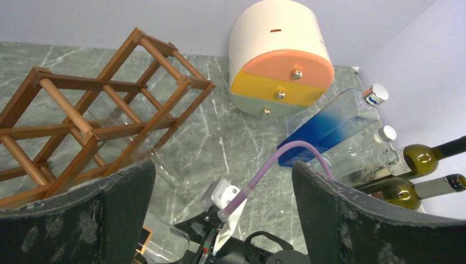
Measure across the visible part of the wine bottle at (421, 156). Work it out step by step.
True size ≈ 6.9 cm
Edge pixels: (418, 144), (426, 175)
Apparent size = √((426 − 418)² + (175 − 144)²) = 32 px
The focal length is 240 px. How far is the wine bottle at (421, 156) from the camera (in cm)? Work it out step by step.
Distance = focal length × true size / apparent size = 240 × 6.9 / 32 = 51.8 cm
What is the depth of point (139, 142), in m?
0.400
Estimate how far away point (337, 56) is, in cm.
86.3
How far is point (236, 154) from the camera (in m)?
0.606
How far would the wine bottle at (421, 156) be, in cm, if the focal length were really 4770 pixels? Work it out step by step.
Distance = focal length × true size / apparent size = 4770 × 6.9 / 32 = 1028.5 cm
